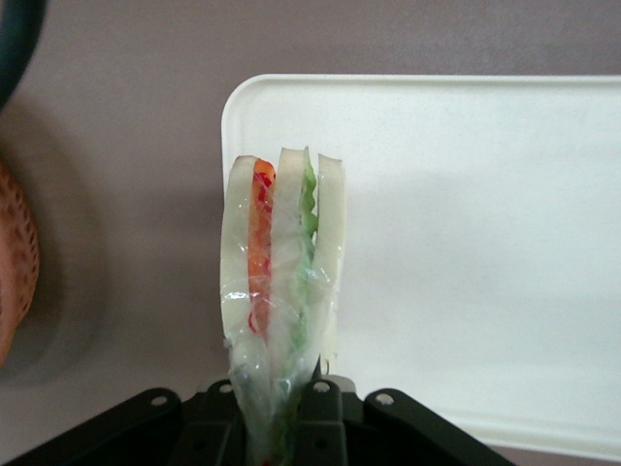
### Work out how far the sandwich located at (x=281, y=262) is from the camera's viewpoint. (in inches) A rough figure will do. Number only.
5

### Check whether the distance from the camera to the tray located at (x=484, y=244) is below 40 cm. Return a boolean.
true

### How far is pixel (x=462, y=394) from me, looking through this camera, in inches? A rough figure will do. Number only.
12

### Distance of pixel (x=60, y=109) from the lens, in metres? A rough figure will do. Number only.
0.29

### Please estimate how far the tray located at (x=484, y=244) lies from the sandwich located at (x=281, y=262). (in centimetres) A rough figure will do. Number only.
18

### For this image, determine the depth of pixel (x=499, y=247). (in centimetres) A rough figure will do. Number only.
26

